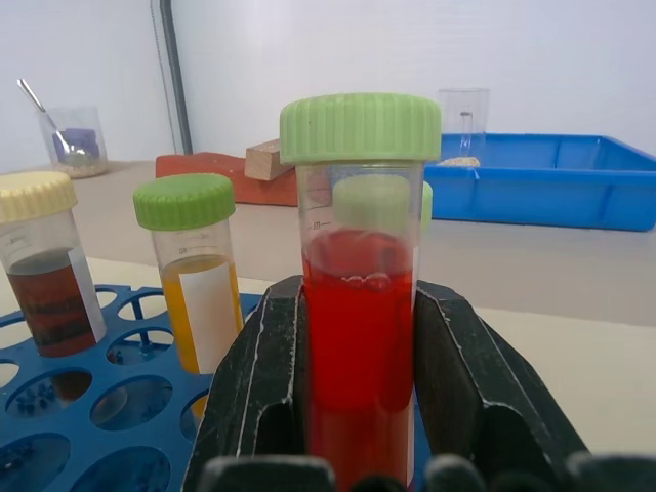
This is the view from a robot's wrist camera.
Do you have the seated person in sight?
No
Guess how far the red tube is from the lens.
Somewhere near 3 in.
